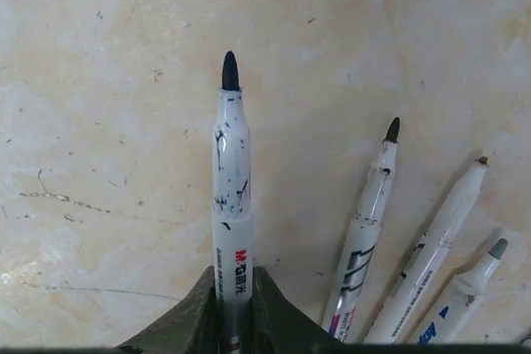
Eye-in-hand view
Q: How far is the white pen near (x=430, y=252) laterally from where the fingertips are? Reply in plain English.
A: 6.6 centimetres right or so.
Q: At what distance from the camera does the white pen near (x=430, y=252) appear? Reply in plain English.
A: I'd estimate 13.4 centimetres.
